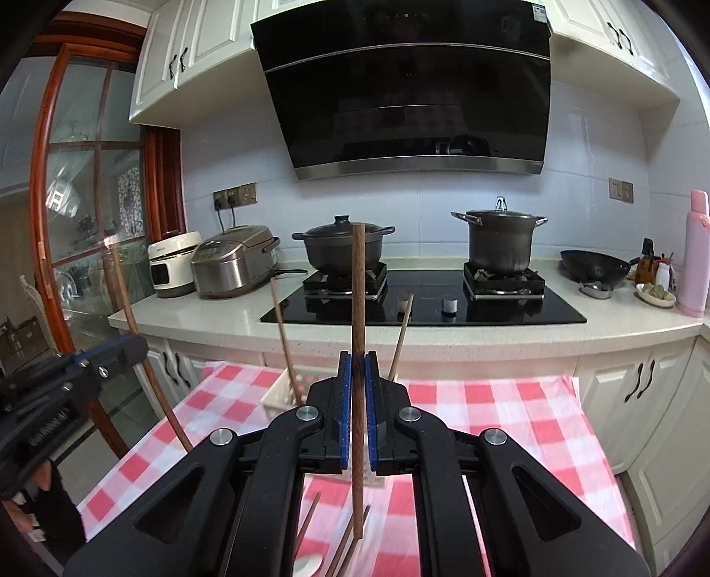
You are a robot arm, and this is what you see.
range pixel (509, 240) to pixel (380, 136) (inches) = 20.2
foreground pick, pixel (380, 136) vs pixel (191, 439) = pixel (191, 439)
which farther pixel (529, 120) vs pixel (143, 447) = pixel (529, 120)
